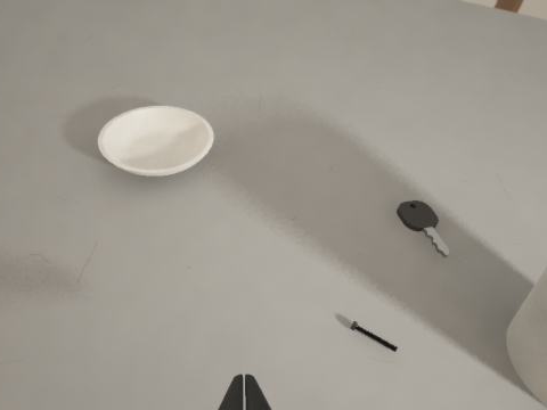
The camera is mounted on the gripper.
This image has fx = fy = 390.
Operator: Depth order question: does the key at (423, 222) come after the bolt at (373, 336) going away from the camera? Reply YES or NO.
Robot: YES
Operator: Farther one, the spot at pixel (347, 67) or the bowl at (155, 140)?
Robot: Looks like the spot at pixel (347, 67).
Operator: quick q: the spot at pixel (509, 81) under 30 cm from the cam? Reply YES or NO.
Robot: NO
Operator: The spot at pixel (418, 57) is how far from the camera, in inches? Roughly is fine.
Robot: Roughly 18 in.
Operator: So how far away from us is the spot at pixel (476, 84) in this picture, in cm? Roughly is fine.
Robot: Estimated at 41 cm.
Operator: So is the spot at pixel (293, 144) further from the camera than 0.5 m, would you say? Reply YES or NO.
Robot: NO
